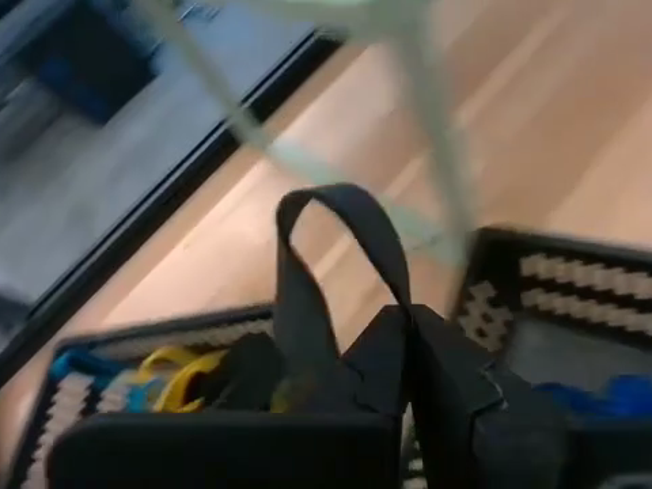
Q: If you stretched a string from the black looped clip at (330,245) straight to the surface at (16,428), how long would it be? Use a full sentence.
A: As the crow flies, the black looped clip at (330,245) to the surface at (16,428) is 25.0 centimetres.
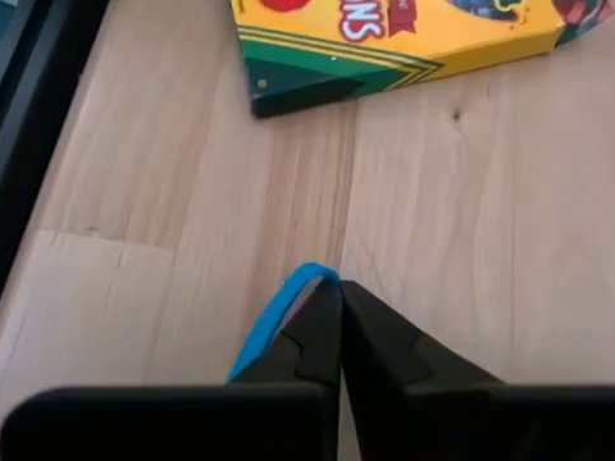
Q: If you stretched a string from the surface at (356,159) straight to the crayon box at (409,31), how long would it be? Use a full sentence.
A: As the crow flies, the surface at (356,159) to the crayon box at (409,31) is 4.1 centimetres.
